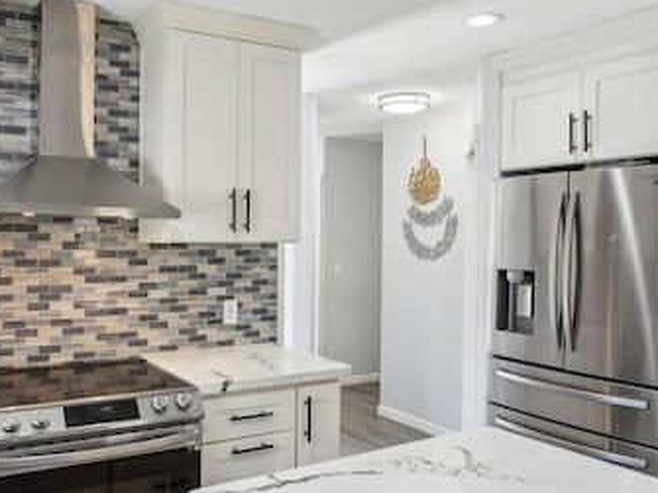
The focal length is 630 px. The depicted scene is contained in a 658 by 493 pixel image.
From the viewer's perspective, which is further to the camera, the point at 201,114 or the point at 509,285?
the point at 509,285

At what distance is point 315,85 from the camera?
4022 millimetres

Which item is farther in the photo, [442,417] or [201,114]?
[442,417]

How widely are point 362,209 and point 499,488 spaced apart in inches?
192

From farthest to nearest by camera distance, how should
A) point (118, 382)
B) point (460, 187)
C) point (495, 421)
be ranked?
1. point (460, 187)
2. point (495, 421)
3. point (118, 382)

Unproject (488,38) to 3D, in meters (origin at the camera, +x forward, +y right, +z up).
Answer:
(3.15, 0.74, 0.99)

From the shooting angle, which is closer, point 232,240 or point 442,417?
point 232,240

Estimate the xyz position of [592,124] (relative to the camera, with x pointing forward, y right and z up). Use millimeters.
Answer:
(3017, 1153, 545)

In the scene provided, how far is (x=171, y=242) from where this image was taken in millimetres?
2701

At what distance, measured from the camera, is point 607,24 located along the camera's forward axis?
295cm

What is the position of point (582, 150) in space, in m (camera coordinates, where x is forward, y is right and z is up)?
(3.05, 1.12, 0.44)

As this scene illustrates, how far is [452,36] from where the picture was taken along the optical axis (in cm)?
310

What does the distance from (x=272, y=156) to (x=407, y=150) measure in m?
2.33

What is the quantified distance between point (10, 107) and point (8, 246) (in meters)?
0.58

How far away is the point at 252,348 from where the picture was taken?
308 centimetres

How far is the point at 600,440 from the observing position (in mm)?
2876

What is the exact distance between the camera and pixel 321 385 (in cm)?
266

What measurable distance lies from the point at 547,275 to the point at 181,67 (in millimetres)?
1890

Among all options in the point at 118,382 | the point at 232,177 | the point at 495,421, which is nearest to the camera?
the point at 118,382

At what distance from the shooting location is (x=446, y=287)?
15.6 feet

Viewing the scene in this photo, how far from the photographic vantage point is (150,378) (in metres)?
2.46

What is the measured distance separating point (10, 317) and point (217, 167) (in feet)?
3.52

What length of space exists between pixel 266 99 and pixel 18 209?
124 cm
